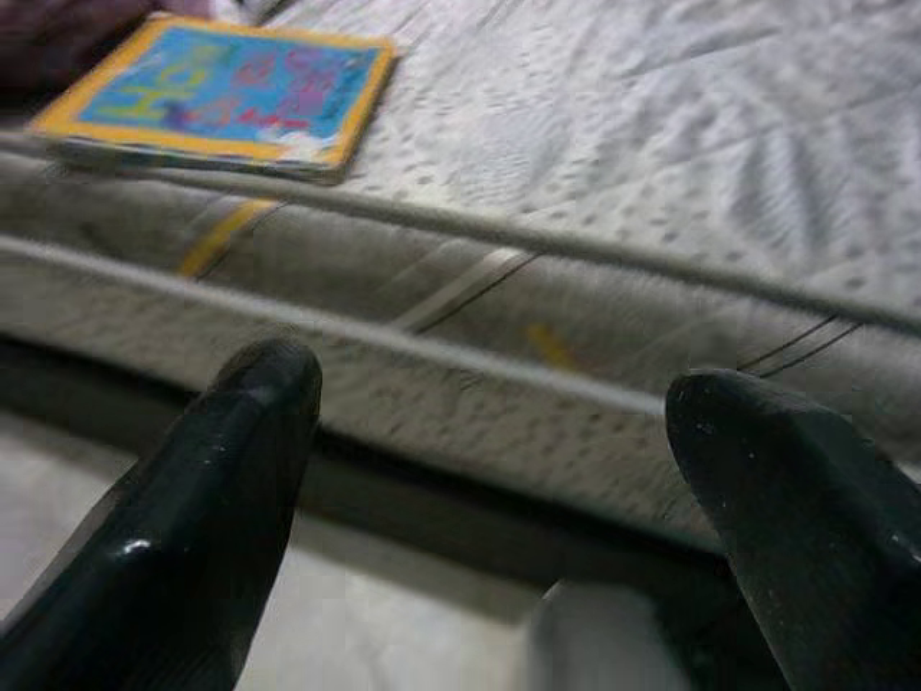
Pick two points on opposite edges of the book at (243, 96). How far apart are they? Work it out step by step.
Actual size ≈ 19.4 cm
Endpoints: (80, 80), (373, 110)
Size in pixels = √((373 − 80)² + (110 − 80)²) = 295 px
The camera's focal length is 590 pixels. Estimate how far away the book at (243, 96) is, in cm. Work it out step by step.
Depth = focal length × actual size ÷ size in pixels = 590 × 19.4 ÷ 295 = 38.8 cm
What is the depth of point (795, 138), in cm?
34.3
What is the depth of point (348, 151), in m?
0.35
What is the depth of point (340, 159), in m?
0.34
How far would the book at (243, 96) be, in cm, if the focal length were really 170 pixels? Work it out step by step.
Depth = focal length × actual size ÷ size in pixels = 170 × 19.4 ÷ 295 = 11.2 cm
